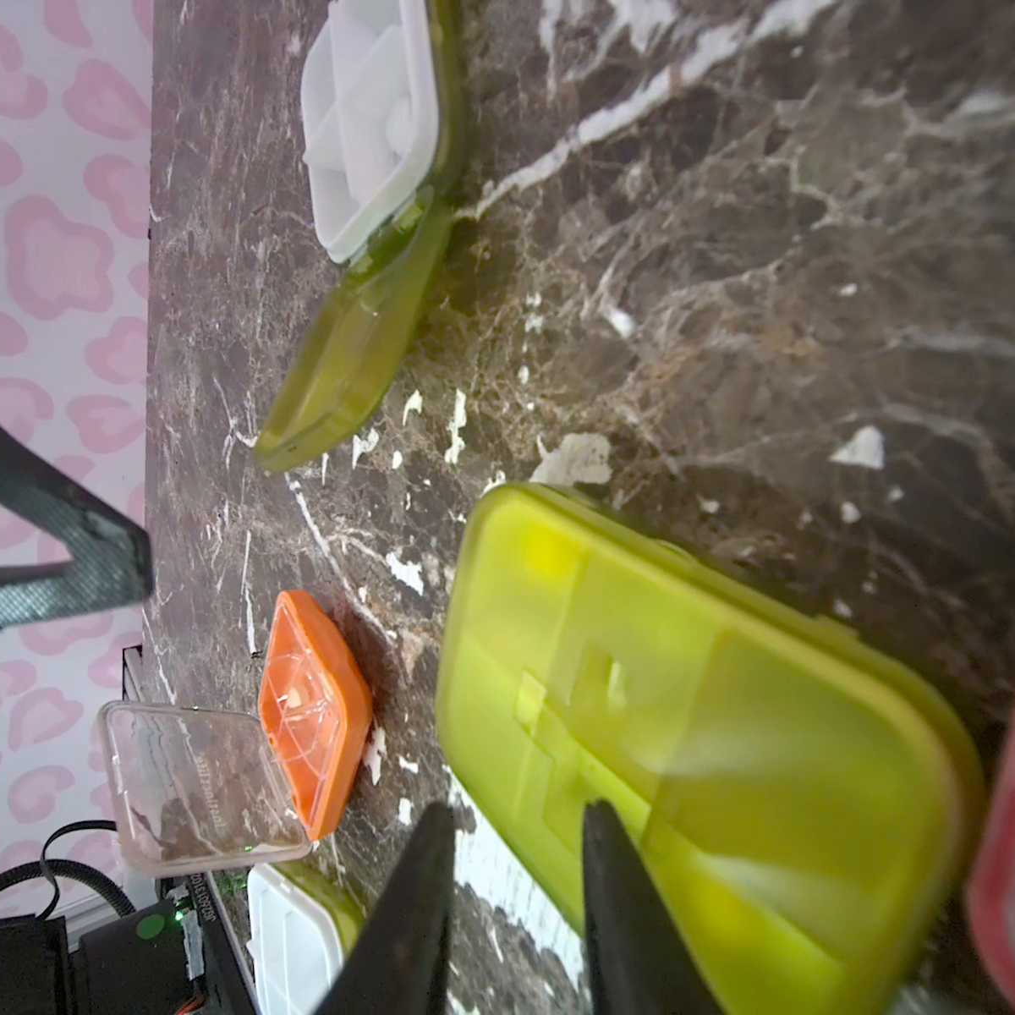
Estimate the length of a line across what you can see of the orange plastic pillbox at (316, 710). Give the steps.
Physical span ≈ 7.1 cm
Opposite edges: (276, 605), (348, 793)
Span in the image = √((348 − 276)² + (793 − 605)²) = 201 px
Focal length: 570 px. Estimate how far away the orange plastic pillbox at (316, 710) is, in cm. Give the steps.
Depth = focal length × physical span / span in the image = 570 × 7.1 / 201 = 20.1 cm
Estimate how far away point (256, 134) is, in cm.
27.5
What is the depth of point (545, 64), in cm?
13.5
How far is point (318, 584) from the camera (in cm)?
23.8
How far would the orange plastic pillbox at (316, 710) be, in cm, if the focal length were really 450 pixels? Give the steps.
Depth = focal length × physical span / span in the image = 450 × 7.1 / 201 = 15.9 cm
